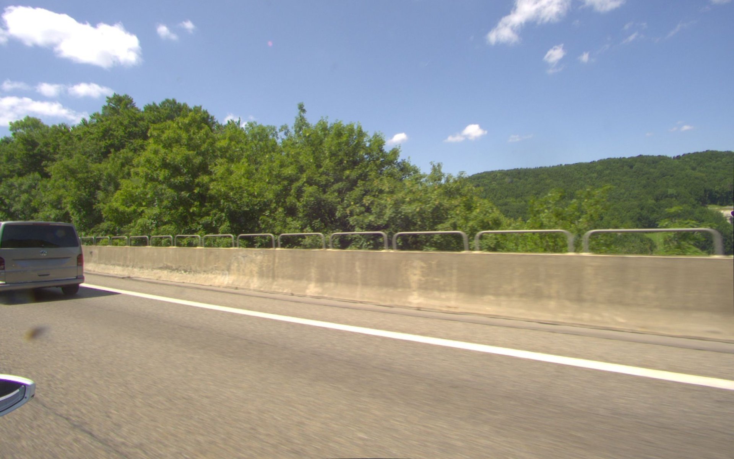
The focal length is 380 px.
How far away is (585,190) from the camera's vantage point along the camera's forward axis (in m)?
18.2

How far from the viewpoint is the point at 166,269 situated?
13.8 m

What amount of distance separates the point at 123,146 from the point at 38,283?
1921 inches

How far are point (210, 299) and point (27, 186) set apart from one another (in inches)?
2456

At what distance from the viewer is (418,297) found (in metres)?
7.88

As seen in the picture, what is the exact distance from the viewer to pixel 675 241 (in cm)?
2215

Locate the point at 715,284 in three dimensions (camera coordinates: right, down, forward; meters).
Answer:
(5.03, 0.66, 5.43)

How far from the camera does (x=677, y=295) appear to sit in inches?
222

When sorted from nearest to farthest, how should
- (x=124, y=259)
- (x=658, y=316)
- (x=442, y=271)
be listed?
1. (x=658, y=316)
2. (x=442, y=271)
3. (x=124, y=259)

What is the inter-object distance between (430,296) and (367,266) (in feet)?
5.51

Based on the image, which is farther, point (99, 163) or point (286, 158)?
point (99, 163)

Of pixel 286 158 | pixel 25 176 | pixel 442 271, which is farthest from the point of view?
pixel 25 176

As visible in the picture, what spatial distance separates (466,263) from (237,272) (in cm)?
712

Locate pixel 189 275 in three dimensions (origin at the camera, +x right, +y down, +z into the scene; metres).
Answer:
(-6.05, 1.29, 12.77)

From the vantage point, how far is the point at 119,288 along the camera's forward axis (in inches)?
442

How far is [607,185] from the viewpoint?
18.4m

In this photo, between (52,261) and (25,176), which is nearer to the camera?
(52,261)

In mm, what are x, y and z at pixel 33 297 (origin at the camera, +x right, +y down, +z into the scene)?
(-8503, 1495, 9559)

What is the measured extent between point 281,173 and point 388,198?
764 cm

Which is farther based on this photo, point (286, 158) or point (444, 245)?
point (286, 158)

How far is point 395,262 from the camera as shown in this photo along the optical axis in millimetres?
8267

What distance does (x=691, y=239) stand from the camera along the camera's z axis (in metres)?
21.0

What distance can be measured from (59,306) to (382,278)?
7.04 m
